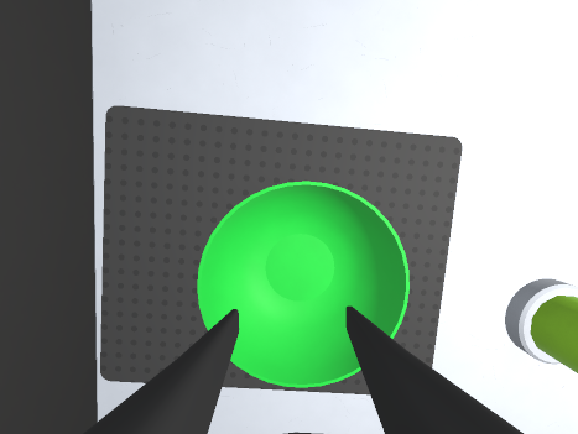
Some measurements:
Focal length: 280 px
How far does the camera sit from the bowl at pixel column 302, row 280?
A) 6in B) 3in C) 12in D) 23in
C
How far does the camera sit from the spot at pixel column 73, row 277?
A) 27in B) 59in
A
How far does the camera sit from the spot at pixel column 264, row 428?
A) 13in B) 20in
A
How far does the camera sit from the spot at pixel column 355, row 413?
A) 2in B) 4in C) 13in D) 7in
C
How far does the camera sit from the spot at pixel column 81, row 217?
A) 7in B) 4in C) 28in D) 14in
C
